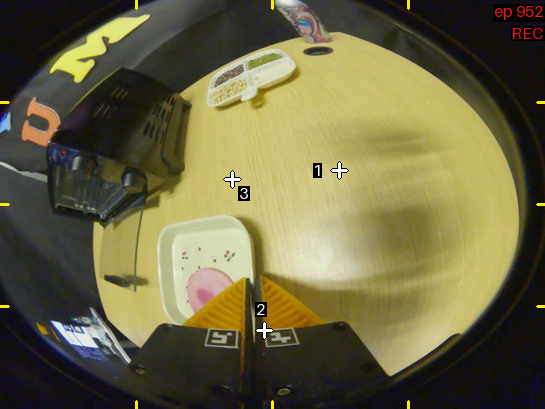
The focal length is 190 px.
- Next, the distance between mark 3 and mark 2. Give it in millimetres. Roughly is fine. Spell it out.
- one hundred sixty-six millimetres
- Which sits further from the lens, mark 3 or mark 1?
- mark 3
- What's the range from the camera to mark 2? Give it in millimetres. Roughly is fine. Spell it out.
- sixty-five millimetres
